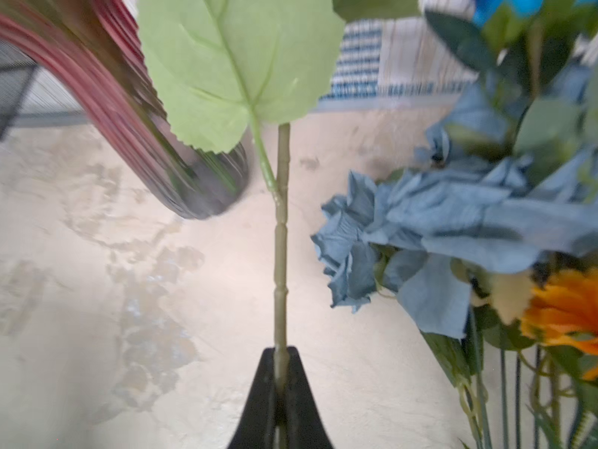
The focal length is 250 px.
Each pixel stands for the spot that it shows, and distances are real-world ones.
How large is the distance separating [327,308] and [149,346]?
0.18m

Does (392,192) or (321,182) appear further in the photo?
(321,182)

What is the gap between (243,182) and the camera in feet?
0.89

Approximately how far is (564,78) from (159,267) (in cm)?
33.0

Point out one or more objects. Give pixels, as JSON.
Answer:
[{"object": "orange bloom", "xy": [592, 311]}]

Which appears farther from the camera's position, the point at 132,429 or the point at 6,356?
the point at 6,356

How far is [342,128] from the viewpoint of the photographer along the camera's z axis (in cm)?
29.2

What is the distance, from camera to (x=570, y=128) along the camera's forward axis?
0.12m

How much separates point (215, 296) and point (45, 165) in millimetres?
382

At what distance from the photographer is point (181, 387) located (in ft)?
0.72

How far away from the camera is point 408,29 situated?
25.8 centimetres

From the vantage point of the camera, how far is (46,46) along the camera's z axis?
12.2 cm

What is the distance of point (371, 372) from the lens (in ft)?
0.66

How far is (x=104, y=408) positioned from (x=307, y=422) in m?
0.27

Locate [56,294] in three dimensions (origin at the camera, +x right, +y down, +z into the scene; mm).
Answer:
(-290, 78, 280)

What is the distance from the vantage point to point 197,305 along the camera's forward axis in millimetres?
245

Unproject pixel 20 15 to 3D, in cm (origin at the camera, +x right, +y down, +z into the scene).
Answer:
(-12.9, -9.0, 10.5)

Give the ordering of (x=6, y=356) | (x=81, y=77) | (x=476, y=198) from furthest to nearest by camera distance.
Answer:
(x=6, y=356), (x=81, y=77), (x=476, y=198)
